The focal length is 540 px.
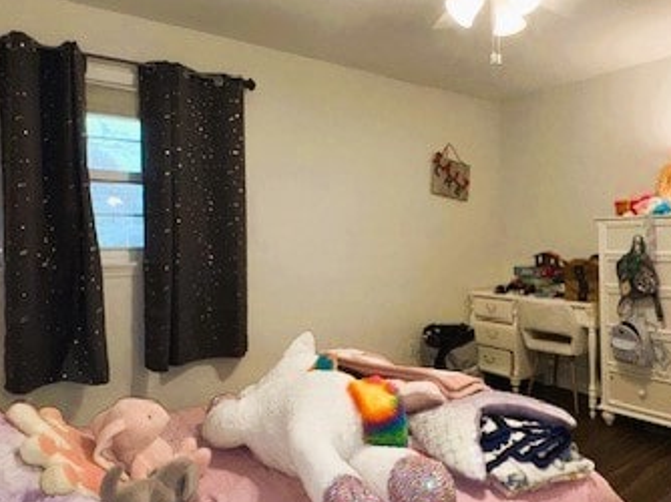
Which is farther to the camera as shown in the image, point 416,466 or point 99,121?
point 99,121

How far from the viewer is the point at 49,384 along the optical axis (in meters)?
2.74

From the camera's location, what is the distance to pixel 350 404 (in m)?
1.52

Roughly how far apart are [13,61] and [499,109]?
3.31 meters

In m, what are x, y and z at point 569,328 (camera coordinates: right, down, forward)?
(1.54, 0.51, 3.36)

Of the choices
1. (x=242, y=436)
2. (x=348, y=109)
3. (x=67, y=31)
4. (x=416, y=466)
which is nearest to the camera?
(x=416, y=466)

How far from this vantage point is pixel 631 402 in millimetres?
3037

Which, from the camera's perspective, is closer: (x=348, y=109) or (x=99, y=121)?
(x=99, y=121)

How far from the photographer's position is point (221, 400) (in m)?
1.95

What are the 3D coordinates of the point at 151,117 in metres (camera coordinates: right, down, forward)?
(-0.90, -0.68, 2.86)

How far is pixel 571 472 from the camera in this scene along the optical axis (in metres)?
1.39

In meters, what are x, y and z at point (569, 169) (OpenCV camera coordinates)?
(1.76, -0.61, 3.80)

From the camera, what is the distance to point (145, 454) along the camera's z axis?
165 centimetres

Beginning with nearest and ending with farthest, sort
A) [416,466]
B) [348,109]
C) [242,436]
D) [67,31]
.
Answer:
[416,466] < [242,436] < [67,31] < [348,109]

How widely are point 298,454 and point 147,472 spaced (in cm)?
47

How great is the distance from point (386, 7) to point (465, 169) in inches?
70.5

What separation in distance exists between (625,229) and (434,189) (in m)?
1.44

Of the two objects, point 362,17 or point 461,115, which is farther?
point 461,115

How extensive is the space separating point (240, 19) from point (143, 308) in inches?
61.7

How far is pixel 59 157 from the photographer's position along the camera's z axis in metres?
2.64

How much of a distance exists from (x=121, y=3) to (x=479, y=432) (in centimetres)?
255

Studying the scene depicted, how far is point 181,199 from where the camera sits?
2.90m

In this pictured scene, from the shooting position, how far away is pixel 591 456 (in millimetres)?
2769
